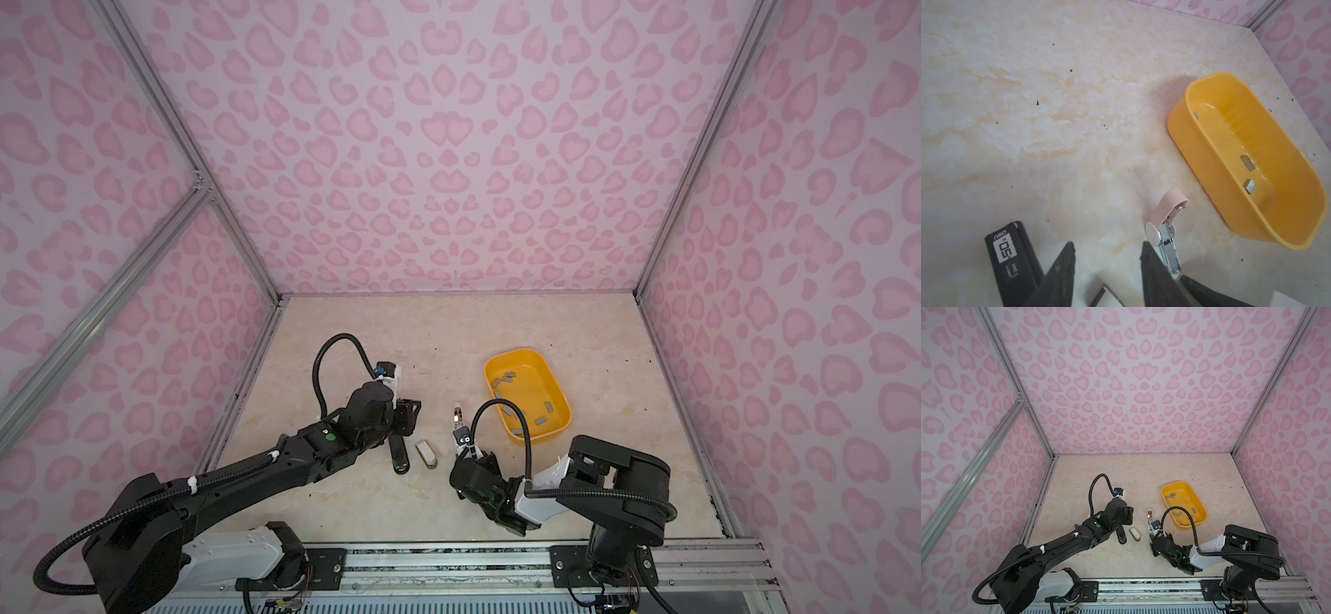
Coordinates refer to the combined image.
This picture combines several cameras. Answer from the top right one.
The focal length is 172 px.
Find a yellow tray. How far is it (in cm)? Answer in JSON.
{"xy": [1200, 159], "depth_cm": 25.0}
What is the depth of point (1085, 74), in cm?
28.9
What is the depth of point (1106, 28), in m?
0.350
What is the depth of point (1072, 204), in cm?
20.9
